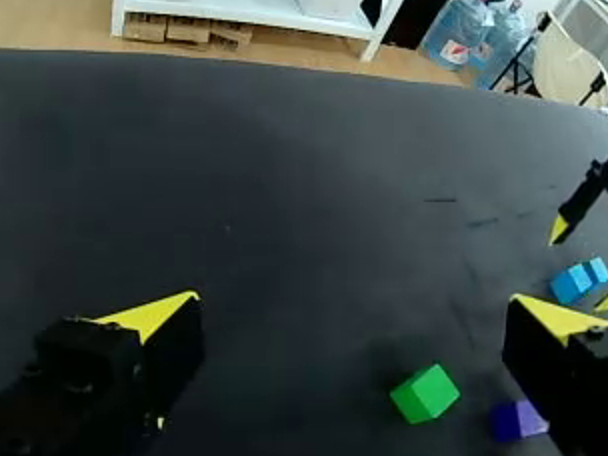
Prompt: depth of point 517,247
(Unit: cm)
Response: 40.9 cm

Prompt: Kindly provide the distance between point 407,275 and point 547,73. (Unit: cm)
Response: 156.2 cm

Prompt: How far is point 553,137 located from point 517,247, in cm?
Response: 29.2 cm

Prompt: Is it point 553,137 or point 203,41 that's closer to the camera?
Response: point 553,137

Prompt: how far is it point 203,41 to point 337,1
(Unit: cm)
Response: 56.3 cm

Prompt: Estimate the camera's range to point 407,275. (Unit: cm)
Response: 34.8 cm

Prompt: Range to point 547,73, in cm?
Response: 143.6 cm

